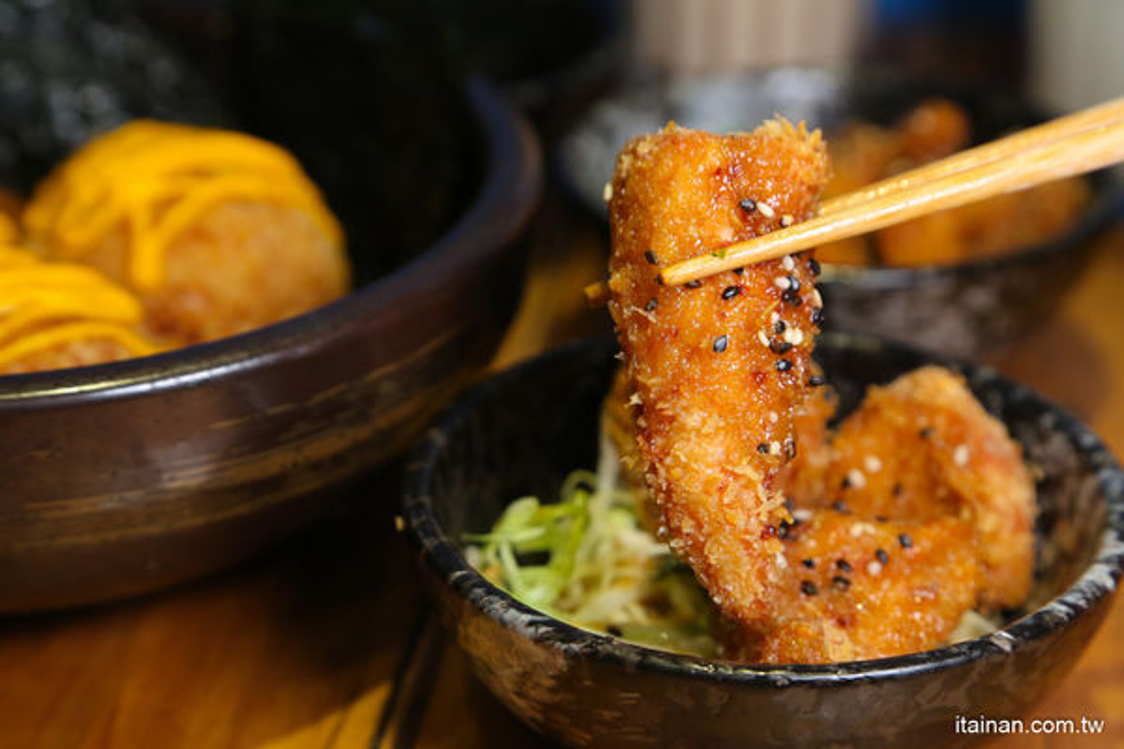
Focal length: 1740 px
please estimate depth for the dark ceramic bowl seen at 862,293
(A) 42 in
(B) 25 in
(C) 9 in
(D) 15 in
D

